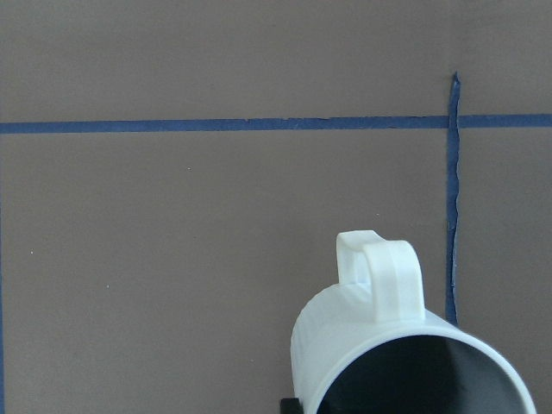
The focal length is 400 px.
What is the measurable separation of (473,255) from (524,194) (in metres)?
0.062

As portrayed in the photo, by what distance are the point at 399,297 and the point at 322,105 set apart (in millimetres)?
214

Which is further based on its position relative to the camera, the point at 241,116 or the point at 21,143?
the point at 21,143

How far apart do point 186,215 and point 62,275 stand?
0.130 metres

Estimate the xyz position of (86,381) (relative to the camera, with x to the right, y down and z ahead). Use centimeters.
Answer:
(-17.3, 15.7, 36.4)

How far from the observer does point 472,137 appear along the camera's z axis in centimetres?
31.9

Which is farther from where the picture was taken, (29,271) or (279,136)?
(29,271)

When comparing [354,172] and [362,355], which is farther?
[354,172]

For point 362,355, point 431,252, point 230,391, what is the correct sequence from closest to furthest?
point 362,355
point 431,252
point 230,391

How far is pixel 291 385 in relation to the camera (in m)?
0.342

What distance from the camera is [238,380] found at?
347 millimetres

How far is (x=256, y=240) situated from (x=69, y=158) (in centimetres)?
18.4

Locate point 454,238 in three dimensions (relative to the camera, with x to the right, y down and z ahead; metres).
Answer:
(0.143, 0.023, 0.323)

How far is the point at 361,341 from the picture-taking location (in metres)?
0.145

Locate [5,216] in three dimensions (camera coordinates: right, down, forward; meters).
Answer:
(-0.250, 0.006, 0.369)

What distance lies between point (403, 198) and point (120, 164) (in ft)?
0.802

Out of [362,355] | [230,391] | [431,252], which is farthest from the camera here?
[230,391]

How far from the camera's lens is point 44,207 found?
1.194 feet

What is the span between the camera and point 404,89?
1.064 ft

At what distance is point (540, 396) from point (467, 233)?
0.466 feet

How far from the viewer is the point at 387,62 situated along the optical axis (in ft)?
1.068

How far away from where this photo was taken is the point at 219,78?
0.342 metres

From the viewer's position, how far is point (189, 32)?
0.344 metres
